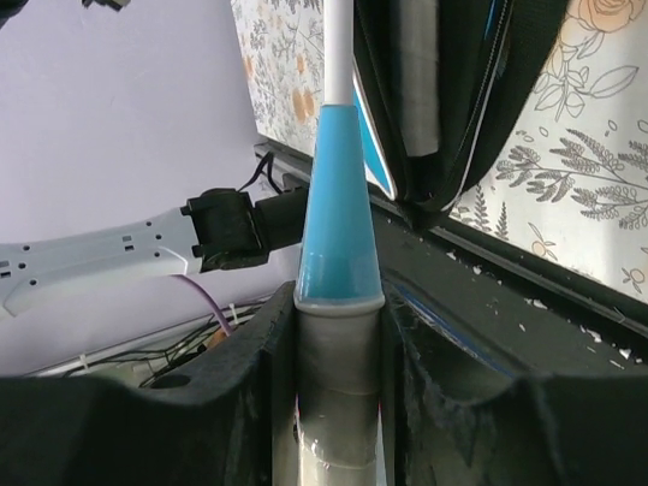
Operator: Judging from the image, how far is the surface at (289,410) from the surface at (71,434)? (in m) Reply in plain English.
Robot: The distance separating the surface at (289,410) and the surface at (71,434) is roughly 0.078 m.
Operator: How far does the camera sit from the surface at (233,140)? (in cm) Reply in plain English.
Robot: The surface at (233,140) is at a depth of 82.1 cm.
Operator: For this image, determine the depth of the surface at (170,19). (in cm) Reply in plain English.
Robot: The surface at (170,19) appears at a camera distance of 72.9 cm.
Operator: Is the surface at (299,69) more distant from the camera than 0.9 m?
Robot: No.
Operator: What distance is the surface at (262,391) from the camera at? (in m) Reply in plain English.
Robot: The z-distance from the camera to the surface at (262,391) is 0.075 m.
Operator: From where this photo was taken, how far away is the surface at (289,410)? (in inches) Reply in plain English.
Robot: The z-distance from the camera to the surface at (289,410) is 4.1 in.
